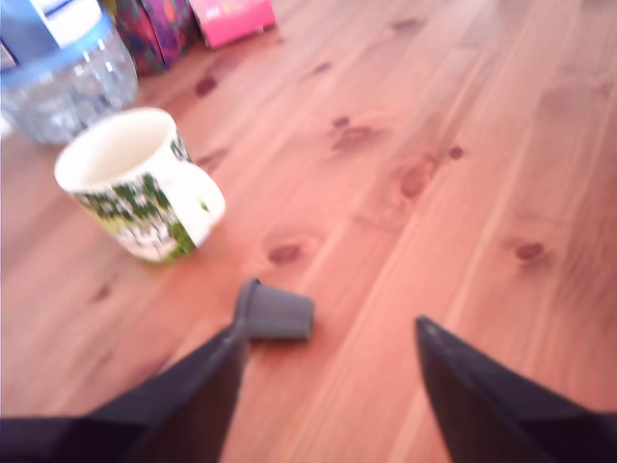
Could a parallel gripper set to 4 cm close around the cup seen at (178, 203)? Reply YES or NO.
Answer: NO
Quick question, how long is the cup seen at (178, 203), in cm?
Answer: 11.0
